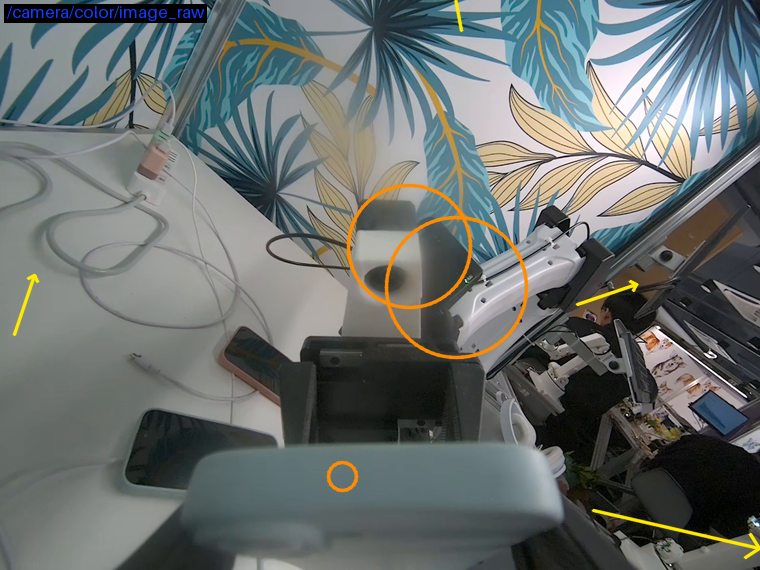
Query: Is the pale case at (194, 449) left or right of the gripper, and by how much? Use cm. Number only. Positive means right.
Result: -18
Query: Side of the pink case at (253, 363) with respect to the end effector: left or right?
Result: left
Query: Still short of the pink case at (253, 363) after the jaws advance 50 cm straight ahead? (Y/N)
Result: N
